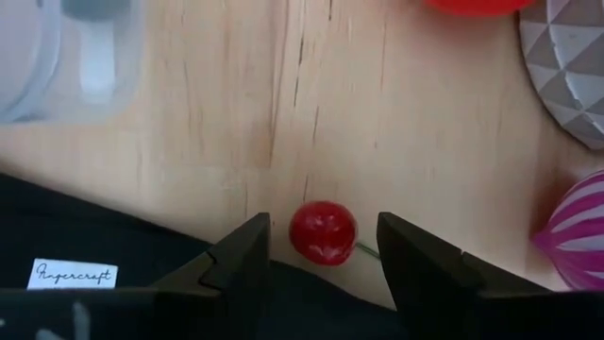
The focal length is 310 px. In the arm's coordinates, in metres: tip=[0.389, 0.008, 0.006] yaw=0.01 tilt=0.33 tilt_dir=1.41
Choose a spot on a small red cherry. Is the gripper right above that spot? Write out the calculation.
Small red cherry: pixel (322, 232)
Going straight down, the gripper lands at: (329, 226)
Gap right in the image: about -0.002 m
Gap up in the image: about -0.002 m
Image right, in the arm's axes = (cos(yaw), sin(yaw)) = (cos(0.01), sin(0.01)) = (1.000, 0.010)
Image up, in the arm's axes = (-sin(yaw), cos(yaw)) = (-0.010, 1.000)
Move = gap right * image right + gap up * image up = -0.002 * (1.000, 0.010) + (-0.002) * (-0.010, 1.000) = (-0.002, -0.002) m
New position = tip + move = (0.389, 0.008) + (-0.002, -0.002) = (0.387, 0.006) m
Length of the move = sqrt((-0.002)^2 + (-0.002)^2) = 0.003 m
Lined up (within 0.02 m)? 0.003 < 0.02, so yes
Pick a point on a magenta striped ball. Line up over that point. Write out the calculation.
Magenta striped ball: pixel (576, 227)
Going straight down, the gripper lands at: (329, 226)
Gap right in the image: about 0.085 m
Gap up in the image: about 0.001 m
Image right, in the arm's axes = (cos(yaw), sin(yaw)) = (cos(0.01), sin(0.01)) = (1.000, 0.010)
Image up, in the arm's axes = (-sin(yaw), cos(yaw)) = (-0.010, 1.000)
Move = gap right * image right + gap up * image up = 0.085 * (1.000, 0.010) + 0.001 * (-0.010, 1.000) = (0.085, 0.002) m
New position = tip + move = (0.389, 0.008) + (0.085, 0.002) = (0.474, 0.010) m
Length of the move = sqrt(0.085^2 + 0.002^2) = 0.085 m
Lined up already (within 0.02 m)? 0.085 >= 0.02, so no
